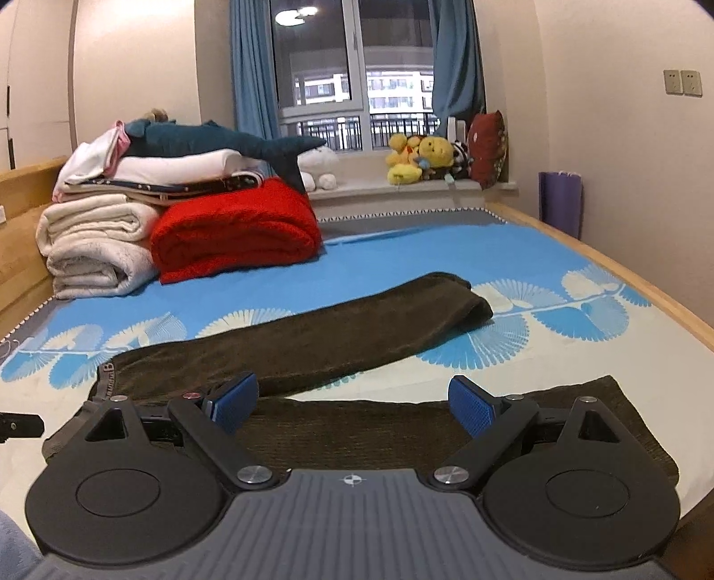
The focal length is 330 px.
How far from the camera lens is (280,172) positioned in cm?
114.8

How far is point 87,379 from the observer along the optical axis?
551 mm

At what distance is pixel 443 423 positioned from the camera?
0.413 meters

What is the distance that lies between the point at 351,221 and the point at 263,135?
0.950 m

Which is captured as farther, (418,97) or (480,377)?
(418,97)

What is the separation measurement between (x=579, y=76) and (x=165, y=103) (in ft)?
6.458

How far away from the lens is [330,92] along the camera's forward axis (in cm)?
205.7

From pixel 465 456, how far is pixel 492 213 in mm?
1605

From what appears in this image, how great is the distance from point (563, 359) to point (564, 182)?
112.0cm

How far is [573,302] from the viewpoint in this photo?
26.66 inches

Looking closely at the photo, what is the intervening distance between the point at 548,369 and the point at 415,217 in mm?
1066

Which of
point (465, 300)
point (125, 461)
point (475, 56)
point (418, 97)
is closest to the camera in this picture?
point (125, 461)

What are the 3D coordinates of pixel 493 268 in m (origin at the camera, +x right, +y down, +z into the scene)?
(0.397, -0.086, 0.897)

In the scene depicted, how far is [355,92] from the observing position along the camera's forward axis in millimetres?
2060

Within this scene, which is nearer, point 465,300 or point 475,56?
point 465,300

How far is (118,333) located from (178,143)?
2.467ft

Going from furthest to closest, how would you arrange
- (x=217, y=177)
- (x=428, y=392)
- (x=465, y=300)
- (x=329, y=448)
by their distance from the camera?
(x=217, y=177)
(x=465, y=300)
(x=428, y=392)
(x=329, y=448)

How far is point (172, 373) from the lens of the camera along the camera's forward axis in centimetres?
55.5

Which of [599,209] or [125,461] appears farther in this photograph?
[599,209]

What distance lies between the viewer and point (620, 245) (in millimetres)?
1060

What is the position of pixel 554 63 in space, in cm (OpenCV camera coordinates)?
(100.9, -119.1, 113.7)

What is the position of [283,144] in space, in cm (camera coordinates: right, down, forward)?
(-25.4, -54.6, 107.1)

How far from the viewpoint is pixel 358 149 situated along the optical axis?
2.254m
